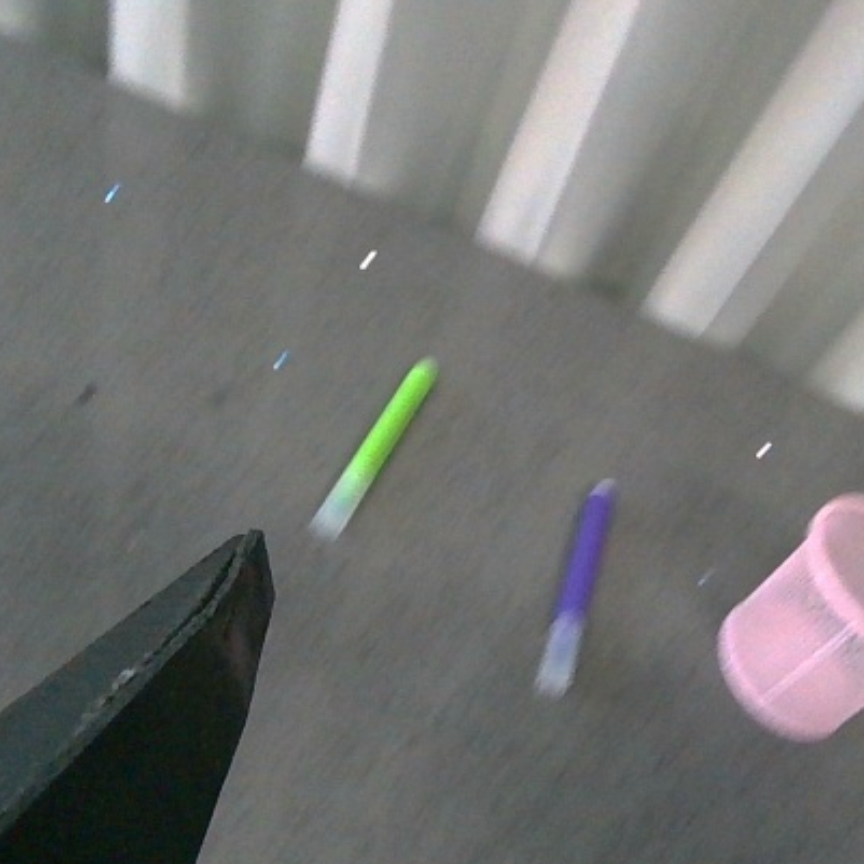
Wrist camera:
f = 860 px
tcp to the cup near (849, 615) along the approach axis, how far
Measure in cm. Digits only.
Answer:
19.3
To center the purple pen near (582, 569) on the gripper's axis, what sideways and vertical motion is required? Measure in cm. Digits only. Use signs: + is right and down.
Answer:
[1.8, 23.8]
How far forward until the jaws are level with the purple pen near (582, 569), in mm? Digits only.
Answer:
266
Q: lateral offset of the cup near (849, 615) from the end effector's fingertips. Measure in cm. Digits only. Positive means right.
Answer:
12.8
